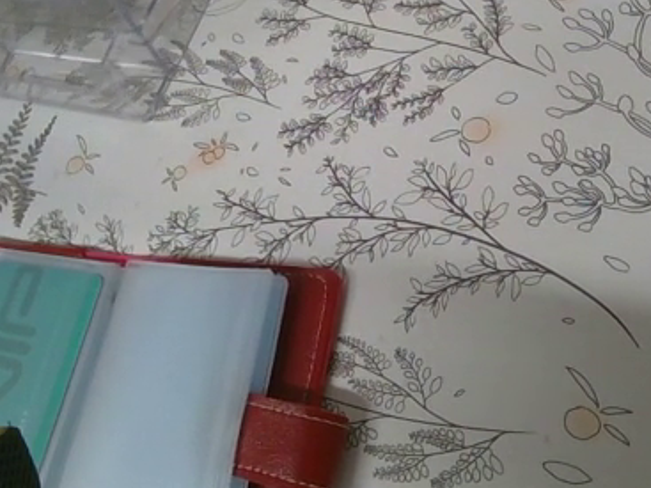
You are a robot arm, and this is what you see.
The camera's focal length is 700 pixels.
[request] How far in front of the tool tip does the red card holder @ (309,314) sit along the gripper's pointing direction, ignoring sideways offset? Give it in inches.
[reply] Around 3.9 inches forward.
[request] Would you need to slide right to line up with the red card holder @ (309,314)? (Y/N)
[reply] N
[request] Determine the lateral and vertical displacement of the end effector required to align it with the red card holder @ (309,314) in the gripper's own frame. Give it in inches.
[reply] Move the gripper 0.7 inches left and 1.8 inches down.
